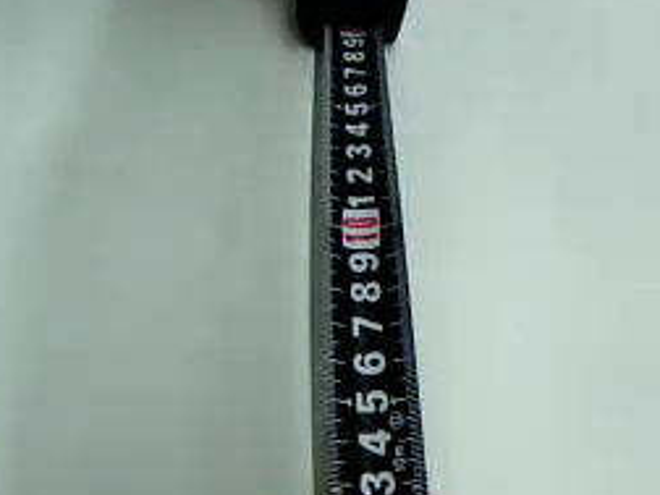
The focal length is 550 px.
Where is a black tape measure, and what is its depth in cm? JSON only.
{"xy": [373, 483], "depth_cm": 12.1}
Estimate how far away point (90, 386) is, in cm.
14.3
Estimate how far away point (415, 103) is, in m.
0.20
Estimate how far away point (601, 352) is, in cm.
16.0
